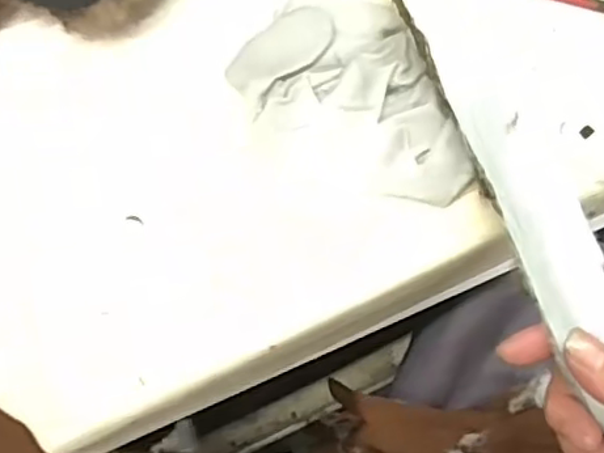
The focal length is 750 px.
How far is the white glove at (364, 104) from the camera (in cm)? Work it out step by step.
Edge pixels: (225, 71), (473, 181)
Physical size ≈ 13.1 cm
Apparent size = √((473 − 225)² + (181 − 71)²) = 271 px
Depth = focal length × physical size ÷ apparent size = 750 × 13.1 ÷ 271 = 36.3 cm
